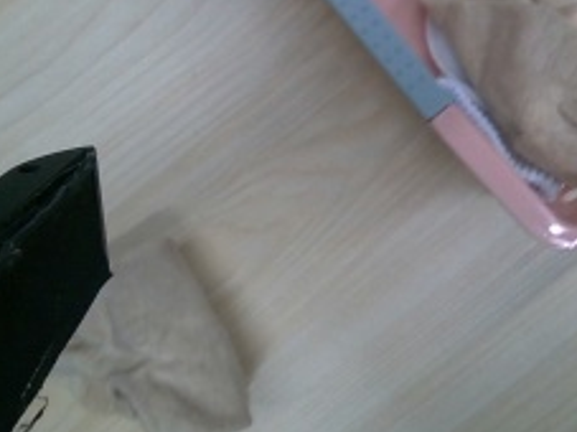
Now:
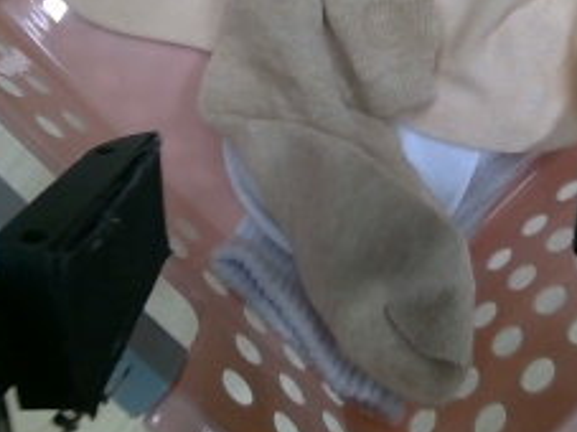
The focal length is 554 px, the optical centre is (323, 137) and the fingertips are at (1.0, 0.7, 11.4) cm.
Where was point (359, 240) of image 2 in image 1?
[546, 58]
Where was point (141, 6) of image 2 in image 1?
out of view
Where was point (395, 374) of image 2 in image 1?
[563, 149]
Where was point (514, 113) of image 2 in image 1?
out of view
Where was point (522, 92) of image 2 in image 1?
out of view
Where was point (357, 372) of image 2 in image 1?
[526, 164]
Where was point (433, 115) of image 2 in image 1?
out of view
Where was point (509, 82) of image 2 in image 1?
out of view
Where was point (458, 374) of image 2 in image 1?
out of view
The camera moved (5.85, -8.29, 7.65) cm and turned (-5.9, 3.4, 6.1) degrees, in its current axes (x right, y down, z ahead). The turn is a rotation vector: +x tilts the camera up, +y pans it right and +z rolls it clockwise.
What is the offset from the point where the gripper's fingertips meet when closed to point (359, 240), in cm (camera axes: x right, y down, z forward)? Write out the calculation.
In image 1: (546, 58)
Lens distortion: small
Without the rotation = (546, 58) rotated by (5.9, -3.4, -6.1) degrees = (501, -21)
Parallax in y = -21 − 240 = -261 px
Pixels from centre = -21 − 137 = -158 px
Depth = (focal length × move down − pixels from centre × move ahead) ÷ parallax = (554 × (-8.29) − (-158) × 7.65) ÷ (-261) = (-4592.66 − (-1208.7)) ÷ (-261) = -3383.96 ÷ (-261) = 13.0 cm
Right of the camera = (x − centre x) × depth ÷ focal length = (359 − 323) × 13.0 ÷ 554 = 0.8 cm
Down from the camera = (y − centre y) × depth ÷ focal length = (240 − 137) × 13.0 ÷ 554 = 2.4 cm
From the fingertips = (right, down, depth) − fingertips = (0.8, 2.4, 13.0) − (1.0, 0.7, 11.4) = (-0.2, 1.7, 1.6) cm
Between the fingers? no
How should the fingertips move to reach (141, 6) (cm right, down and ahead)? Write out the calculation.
In image 1: out of view, so can't triangulate
Depth by eye ≈ 17.5 cm
Right of the camera = (x − centre x) × depth ÷ focal length = (141 − 323) × 17.5 ÷ 554 = -5.7 cm
Down from the camera = (y − centre y) × depth ÷ focal length = (6 − 137) × 17.5 ÷ 554 = -4.1 cm
From the fingertips = (right, down, depth) − fingertips = (-5.7, -4.1, 17.5) − (1.0, 0.7, 11.4) = (-6.7, -4.8, 6.1) cm
Between the fingers? no
